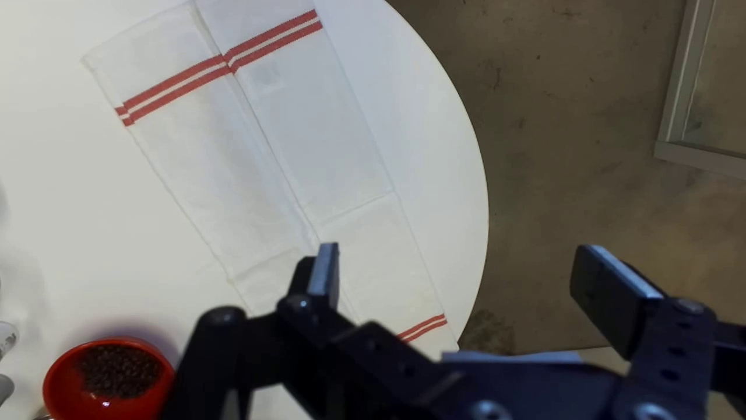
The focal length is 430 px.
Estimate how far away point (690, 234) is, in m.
1.770
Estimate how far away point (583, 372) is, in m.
0.095
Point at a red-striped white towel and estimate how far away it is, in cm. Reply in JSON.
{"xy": [226, 88], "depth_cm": 53.6}
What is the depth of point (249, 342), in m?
0.102
